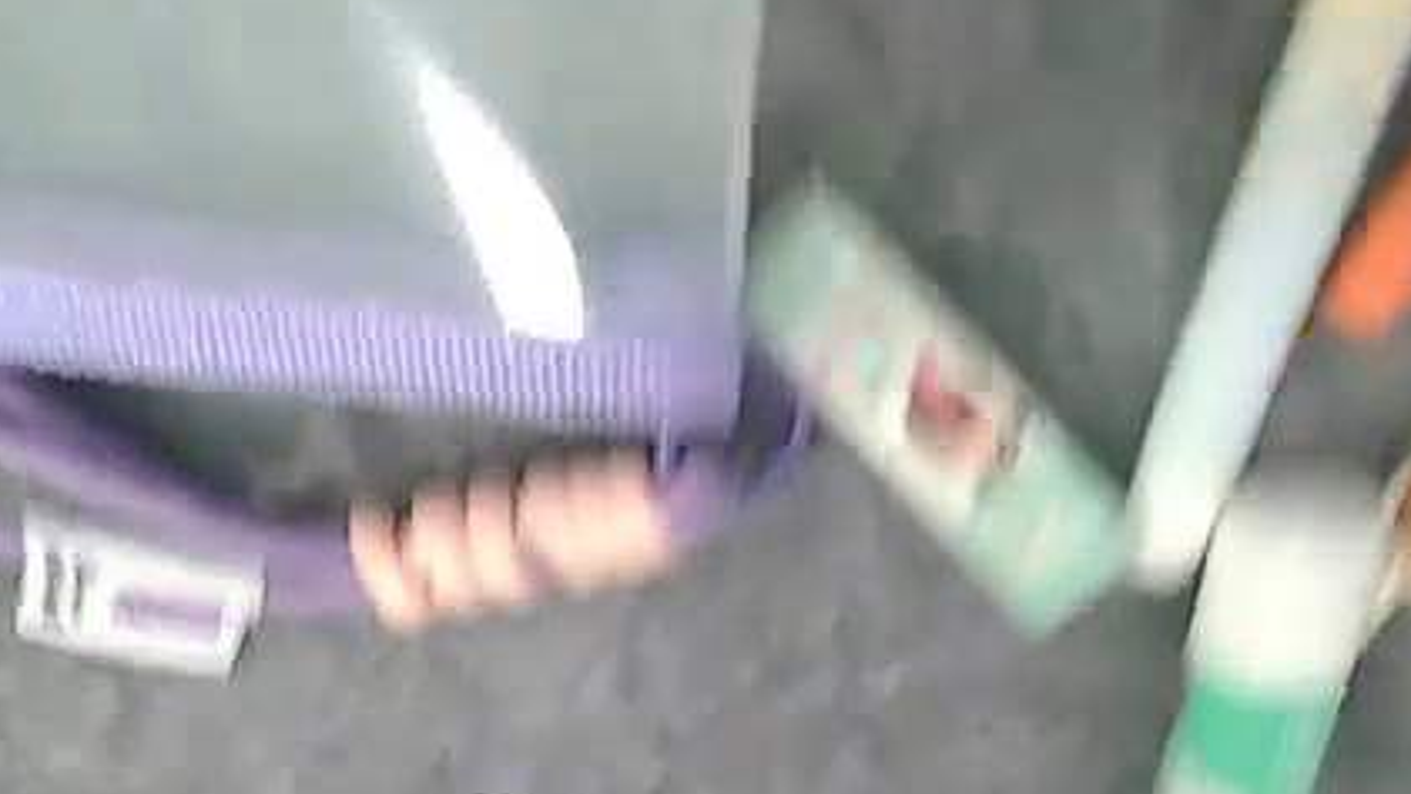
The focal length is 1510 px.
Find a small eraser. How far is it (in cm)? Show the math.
Pixel: (896, 370)
Edges: (762, 226), (1103, 591)
Size in the image = √((1103 − 762)² + (591 − 226)²) = 500 px
True size ≈ 6.3 cm
Distance = focal length × true size ÷ size in the image = 1510 × 6.3 ÷ 500 = 19.0 cm
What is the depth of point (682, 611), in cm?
20.7
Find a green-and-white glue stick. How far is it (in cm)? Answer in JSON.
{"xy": [1298, 541], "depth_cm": 18.8}
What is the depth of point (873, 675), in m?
0.211
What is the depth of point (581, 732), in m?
0.215
